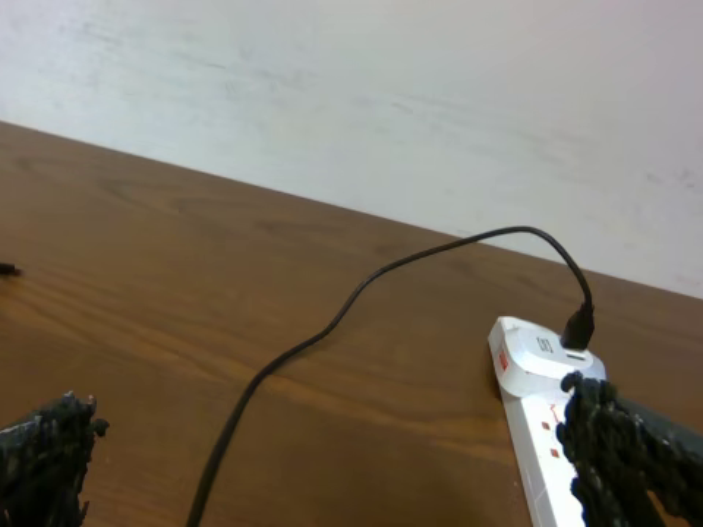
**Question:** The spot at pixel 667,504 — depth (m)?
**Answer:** approx. 0.067 metres

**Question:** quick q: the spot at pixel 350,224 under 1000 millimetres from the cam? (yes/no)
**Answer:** yes

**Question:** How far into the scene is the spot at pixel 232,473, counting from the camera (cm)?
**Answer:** approx. 26.4 centimetres

